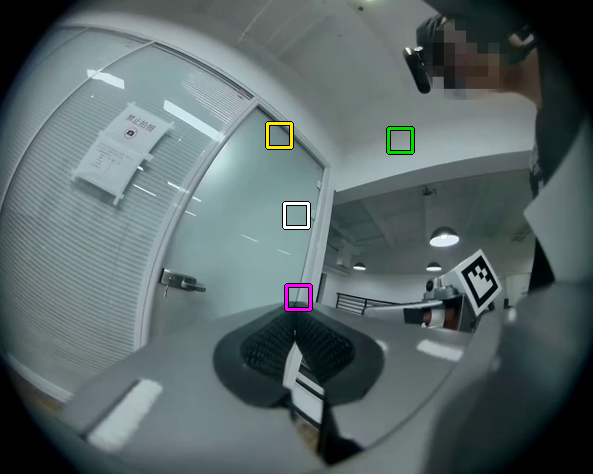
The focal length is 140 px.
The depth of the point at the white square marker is 41 in.
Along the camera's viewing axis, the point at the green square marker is 41 in out.
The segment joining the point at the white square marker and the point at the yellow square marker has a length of 26 in.
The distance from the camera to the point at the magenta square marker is 39 in.
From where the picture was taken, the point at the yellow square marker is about 38 in away.
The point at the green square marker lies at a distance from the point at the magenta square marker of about 69 in.
